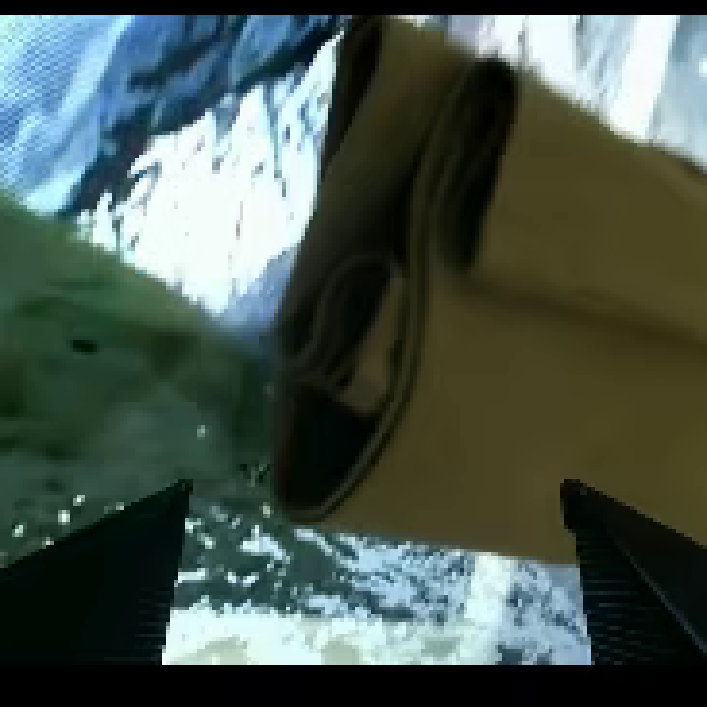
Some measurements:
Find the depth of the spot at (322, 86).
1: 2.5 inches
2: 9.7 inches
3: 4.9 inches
2: 9.7 inches
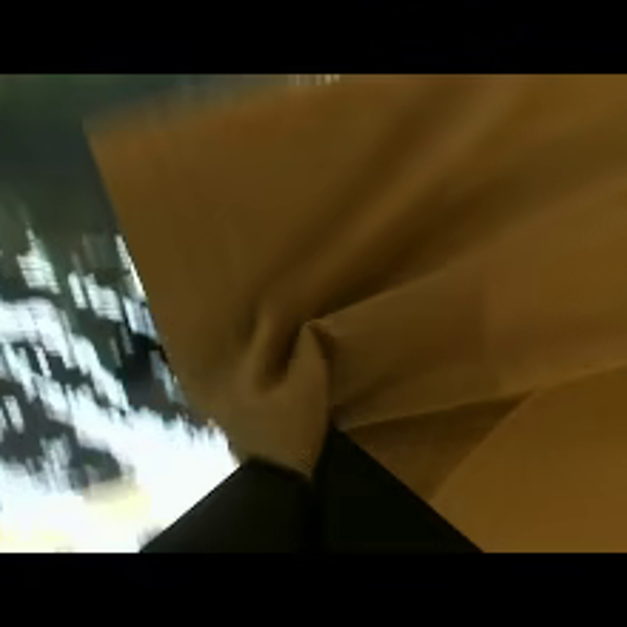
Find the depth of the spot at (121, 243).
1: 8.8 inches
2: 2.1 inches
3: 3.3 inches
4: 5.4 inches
1: 8.8 inches
